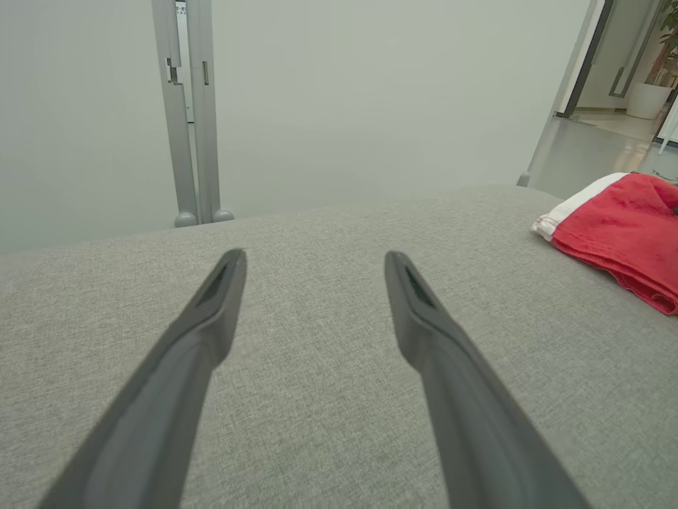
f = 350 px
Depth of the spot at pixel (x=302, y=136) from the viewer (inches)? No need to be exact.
26 in
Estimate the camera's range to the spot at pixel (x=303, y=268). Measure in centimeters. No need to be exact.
29 cm
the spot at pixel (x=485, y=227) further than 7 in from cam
Yes
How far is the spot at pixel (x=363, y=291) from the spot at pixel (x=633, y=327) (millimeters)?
218 mm
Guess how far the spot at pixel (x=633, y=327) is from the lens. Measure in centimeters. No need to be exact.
29 cm
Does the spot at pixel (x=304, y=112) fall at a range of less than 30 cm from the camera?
No
